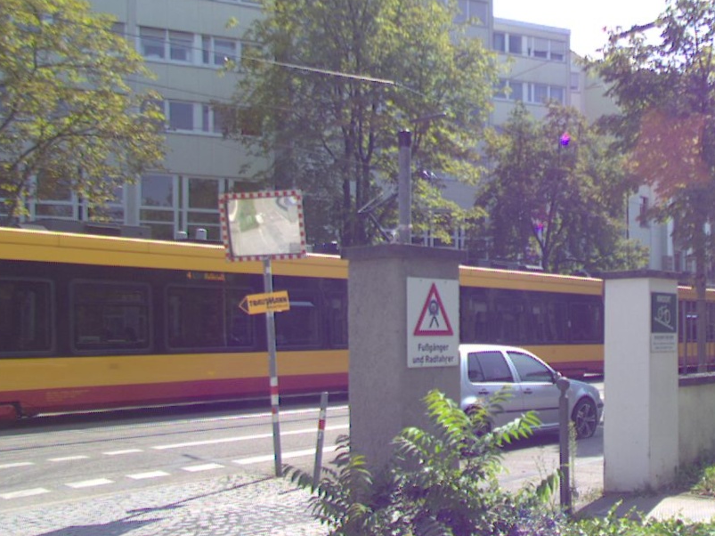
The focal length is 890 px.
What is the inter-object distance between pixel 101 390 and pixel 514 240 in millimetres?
25362

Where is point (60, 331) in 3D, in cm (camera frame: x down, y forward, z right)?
(125, 1878, -577)

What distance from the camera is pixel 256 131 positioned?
34912mm

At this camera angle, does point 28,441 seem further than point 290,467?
Yes

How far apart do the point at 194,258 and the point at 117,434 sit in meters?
4.01

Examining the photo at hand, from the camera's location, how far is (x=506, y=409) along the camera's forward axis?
4.53 meters

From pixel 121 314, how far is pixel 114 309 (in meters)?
0.15

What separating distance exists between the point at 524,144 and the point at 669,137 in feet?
71.2

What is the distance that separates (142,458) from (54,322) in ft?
24.1

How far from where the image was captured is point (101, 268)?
55.3ft

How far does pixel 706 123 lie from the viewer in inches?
644

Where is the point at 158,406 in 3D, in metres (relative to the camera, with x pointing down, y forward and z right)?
(2.55, 17.41, -3.63)

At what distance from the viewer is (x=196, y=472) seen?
11.1 m

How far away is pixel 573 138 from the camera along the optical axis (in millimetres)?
42654

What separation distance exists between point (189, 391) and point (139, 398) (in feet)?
3.36

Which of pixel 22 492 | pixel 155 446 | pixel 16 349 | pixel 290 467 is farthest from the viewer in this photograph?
pixel 16 349

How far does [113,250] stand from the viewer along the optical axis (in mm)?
17051

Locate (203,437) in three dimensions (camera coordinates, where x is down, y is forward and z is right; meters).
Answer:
(2.64, 14.59, -2.38)

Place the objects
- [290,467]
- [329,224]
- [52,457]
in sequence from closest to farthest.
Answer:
[290,467]
[52,457]
[329,224]

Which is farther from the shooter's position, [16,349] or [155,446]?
[16,349]

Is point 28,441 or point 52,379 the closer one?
point 28,441

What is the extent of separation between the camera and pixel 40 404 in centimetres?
1615

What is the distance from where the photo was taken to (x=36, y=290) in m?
16.0
